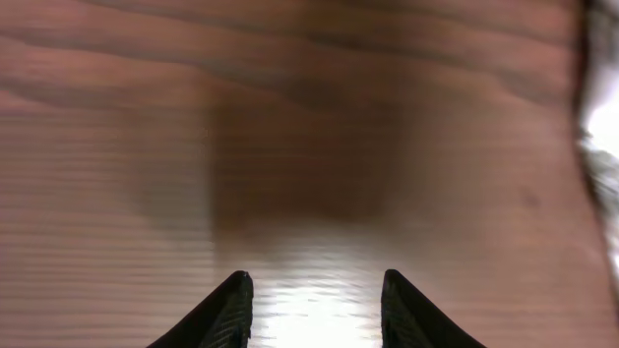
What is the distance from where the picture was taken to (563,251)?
0.123 metres

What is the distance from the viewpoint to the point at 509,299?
0.124m

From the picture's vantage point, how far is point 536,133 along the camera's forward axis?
117 mm

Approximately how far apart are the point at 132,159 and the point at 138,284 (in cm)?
4.7

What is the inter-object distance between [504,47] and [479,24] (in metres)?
0.012

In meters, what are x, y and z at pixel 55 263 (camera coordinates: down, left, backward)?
(0.033, 0.093, -0.116)

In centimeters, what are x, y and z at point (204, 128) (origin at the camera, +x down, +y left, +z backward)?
(-1.6, 3.7, -11.3)

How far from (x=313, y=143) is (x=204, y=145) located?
0.127 ft

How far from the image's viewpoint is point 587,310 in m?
0.126

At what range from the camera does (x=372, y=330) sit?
12.3 cm

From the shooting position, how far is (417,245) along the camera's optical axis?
0.394ft

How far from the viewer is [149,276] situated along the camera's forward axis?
118 mm

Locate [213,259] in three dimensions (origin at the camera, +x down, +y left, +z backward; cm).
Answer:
(3.2, 3.6, -11.8)

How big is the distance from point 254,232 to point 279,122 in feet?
0.135

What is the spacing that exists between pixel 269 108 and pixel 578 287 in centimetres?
13.9

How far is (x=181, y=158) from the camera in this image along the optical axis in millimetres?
114

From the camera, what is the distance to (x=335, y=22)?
11.0 centimetres

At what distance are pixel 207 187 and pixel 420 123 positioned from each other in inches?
3.17
